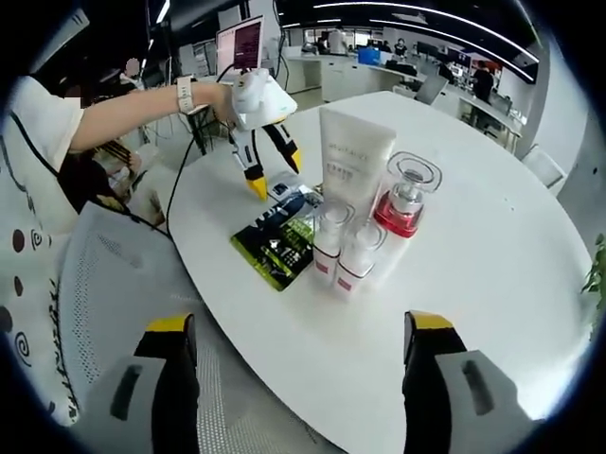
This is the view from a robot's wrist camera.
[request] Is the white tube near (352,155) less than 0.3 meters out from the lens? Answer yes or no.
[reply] Yes
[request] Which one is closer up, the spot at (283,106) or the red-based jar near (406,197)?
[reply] red-based jar near (406,197)
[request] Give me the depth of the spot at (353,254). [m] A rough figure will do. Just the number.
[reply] 0.15
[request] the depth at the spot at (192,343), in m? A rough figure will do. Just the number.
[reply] 0.08
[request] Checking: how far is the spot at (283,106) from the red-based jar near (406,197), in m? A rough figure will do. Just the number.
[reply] 0.18
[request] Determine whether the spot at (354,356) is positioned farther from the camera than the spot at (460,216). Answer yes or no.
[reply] No
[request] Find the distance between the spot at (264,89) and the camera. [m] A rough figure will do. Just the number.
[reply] 0.19
